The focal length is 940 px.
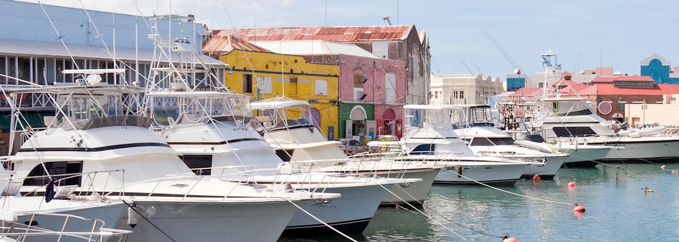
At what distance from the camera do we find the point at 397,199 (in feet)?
107

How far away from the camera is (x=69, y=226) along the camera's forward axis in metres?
19.0

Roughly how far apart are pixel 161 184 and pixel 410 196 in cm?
1236

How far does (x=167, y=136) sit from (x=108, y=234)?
14115 mm

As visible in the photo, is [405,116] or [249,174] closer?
[249,174]

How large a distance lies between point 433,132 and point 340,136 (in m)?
15.3

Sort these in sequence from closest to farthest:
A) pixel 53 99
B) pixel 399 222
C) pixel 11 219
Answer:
pixel 11 219
pixel 53 99
pixel 399 222

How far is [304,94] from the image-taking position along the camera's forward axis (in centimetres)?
5451

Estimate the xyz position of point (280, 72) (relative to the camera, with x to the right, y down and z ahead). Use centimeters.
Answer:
(-330, -269, 5266)

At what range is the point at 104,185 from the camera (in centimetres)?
2266

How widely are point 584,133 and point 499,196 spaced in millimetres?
24497

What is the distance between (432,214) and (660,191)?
546 inches

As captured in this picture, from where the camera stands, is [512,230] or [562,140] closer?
[512,230]

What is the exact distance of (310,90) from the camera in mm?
54834

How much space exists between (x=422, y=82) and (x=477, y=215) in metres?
43.7

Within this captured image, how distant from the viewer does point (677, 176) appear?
49.0 m

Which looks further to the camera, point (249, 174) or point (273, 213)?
point (249, 174)

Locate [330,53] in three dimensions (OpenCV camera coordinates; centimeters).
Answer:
(-56, -434, 6012)

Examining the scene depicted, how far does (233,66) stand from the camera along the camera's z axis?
49457mm

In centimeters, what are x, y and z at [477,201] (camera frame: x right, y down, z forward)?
(542, 314, 3643)

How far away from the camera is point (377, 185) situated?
26902mm

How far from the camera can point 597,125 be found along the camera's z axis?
61.3 meters

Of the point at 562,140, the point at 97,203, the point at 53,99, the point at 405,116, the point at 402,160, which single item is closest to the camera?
the point at 97,203
